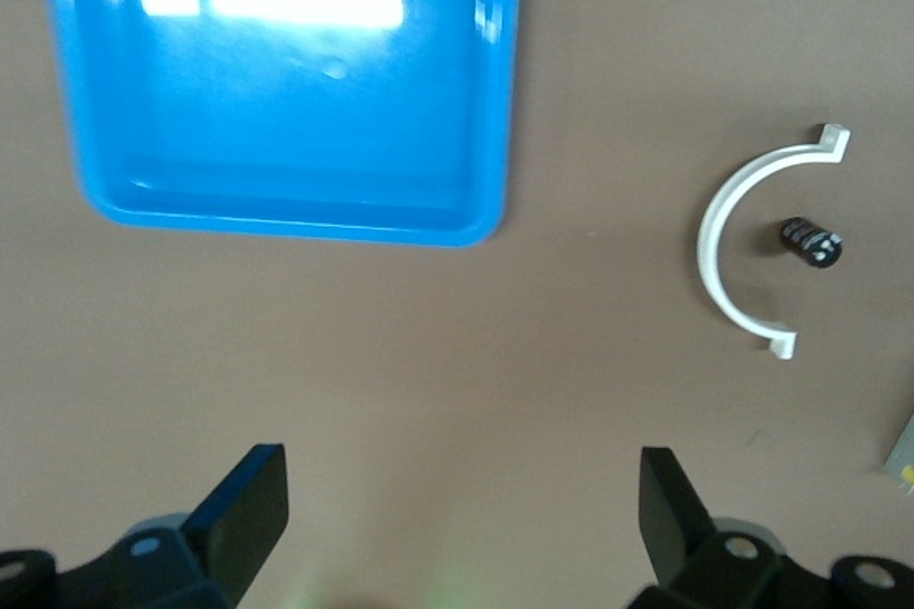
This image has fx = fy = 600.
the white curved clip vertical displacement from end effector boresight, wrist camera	up: 11.3 centimetres
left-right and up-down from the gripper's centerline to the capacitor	right: 24.8 centimetres; up: 4.6 centimetres
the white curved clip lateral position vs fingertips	right: 26.3 centimetres
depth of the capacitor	46.3 centimetres
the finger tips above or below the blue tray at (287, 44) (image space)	below
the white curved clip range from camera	46.1 centimetres
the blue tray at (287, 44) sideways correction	left: 15.4 centimetres
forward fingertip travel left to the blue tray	31.2 centimetres
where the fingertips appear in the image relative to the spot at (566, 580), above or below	above
